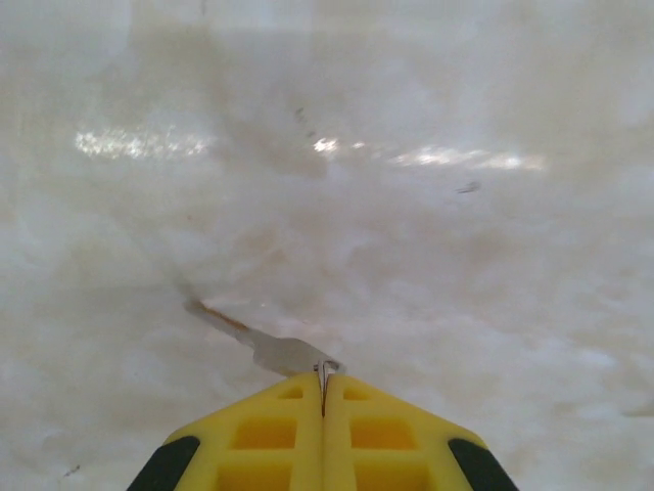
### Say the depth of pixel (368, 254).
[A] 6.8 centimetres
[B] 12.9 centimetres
[B] 12.9 centimetres

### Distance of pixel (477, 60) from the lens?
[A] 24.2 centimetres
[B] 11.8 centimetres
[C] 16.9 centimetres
[B] 11.8 centimetres

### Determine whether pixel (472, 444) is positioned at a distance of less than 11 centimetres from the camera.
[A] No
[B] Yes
[B] Yes

